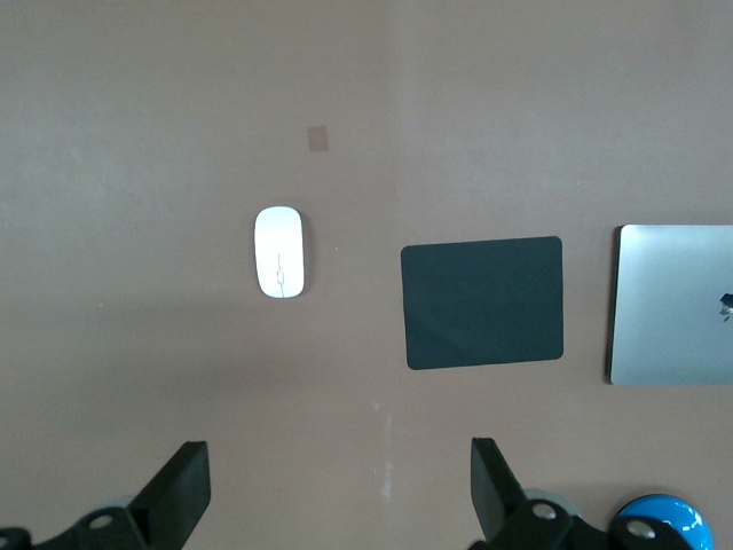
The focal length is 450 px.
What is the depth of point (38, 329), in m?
0.566
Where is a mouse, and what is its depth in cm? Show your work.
Position in the image: (278, 224)
Edge pixels: (276, 206), (281, 296)
Apparent size = √((281 - 276)² + (296 - 206)²) = 90 px
Real size ≈ 11.3 cm
Depth = focal length × real size / apparent size = 450 × 11.3 / 90 = 56.5 cm
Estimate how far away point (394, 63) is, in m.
0.528
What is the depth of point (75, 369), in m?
0.575
